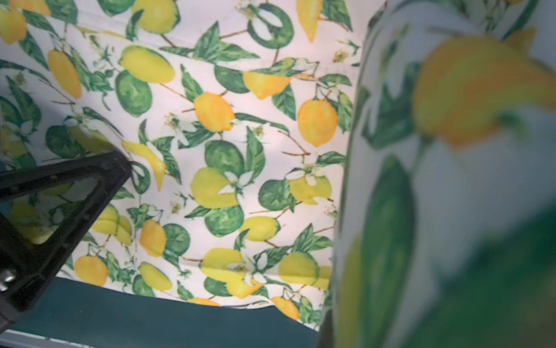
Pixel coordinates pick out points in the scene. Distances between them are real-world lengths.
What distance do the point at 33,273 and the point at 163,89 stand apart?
0.096m

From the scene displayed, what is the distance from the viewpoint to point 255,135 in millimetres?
179

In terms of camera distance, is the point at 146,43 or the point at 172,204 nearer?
the point at 146,43

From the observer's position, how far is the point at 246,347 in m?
0.296

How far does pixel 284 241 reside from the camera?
216 millimetres

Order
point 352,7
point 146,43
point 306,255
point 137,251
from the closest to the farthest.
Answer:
point 352,7 < point 146,43 < point 306,255 < point 137,251

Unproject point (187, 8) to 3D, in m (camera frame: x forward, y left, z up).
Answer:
(0.153, 0.038, 0.068)

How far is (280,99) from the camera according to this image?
0.539ft

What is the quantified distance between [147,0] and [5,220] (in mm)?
113

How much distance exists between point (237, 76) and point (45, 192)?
0.411 feet

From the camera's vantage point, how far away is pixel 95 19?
16.9cm

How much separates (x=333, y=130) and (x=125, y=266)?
18.0 cm

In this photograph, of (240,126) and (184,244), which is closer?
(240,126)

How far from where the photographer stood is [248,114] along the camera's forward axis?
6.86 inches

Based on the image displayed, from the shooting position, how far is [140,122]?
0.641ft

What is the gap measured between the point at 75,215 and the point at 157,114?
0.204ft

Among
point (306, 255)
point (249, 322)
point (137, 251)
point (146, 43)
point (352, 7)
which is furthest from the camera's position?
point (249, 322)

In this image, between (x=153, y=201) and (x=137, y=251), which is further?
(x=137, y=251)

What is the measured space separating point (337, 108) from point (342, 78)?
1.4 centimetres

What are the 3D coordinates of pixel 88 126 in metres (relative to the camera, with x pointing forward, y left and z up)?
(0.206, 0.100, 0.026)

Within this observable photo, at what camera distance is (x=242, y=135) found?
0.182 m

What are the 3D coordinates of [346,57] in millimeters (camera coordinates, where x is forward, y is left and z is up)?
(144, -31, 48)

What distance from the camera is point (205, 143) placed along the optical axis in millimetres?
190
